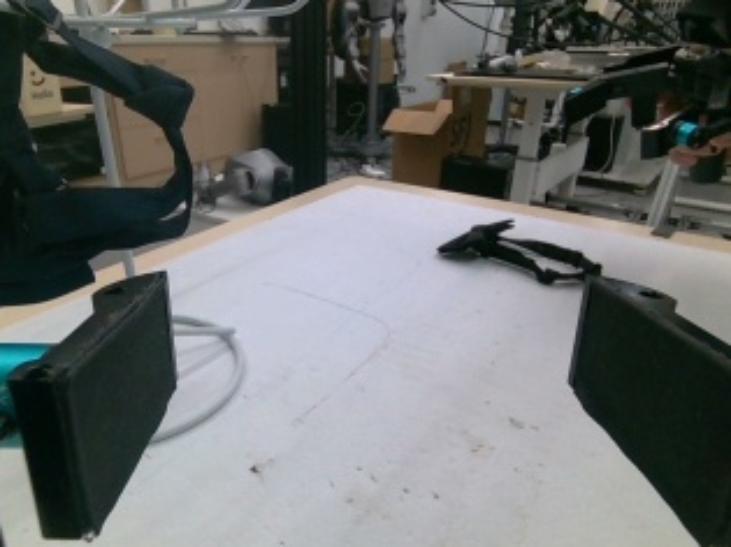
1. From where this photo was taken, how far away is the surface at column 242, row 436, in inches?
Approx. 10.6 in
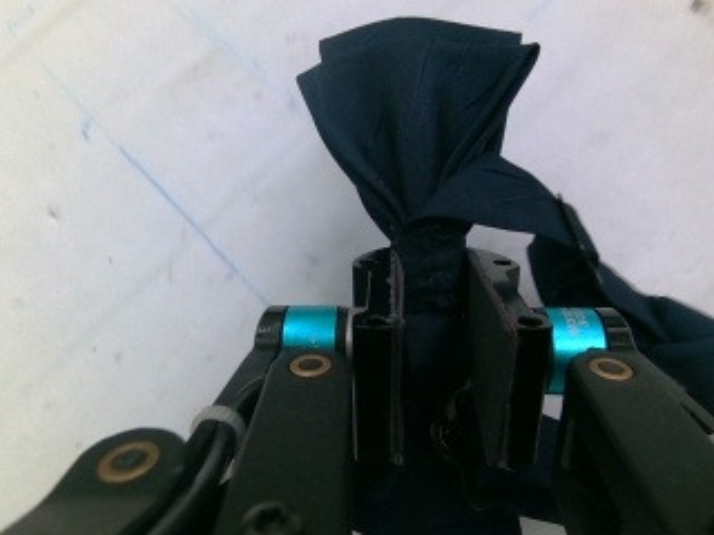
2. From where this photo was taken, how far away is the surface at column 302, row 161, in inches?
Approx. 6.5 in
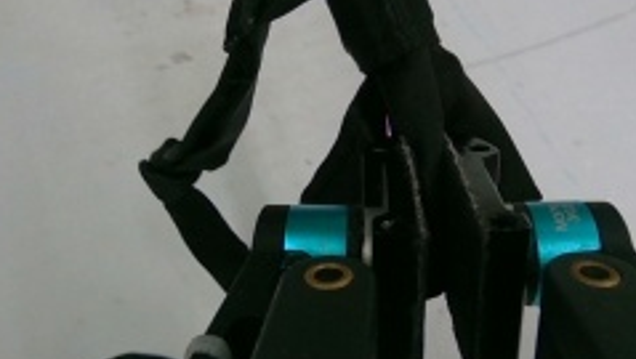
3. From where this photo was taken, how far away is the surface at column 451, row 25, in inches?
Approx. 11.1 in
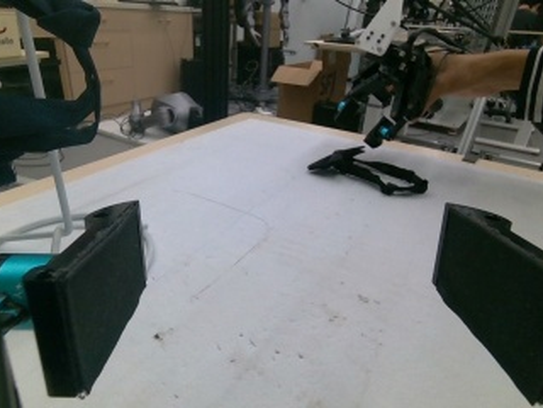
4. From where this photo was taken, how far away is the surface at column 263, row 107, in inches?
Approx. 132.8 in
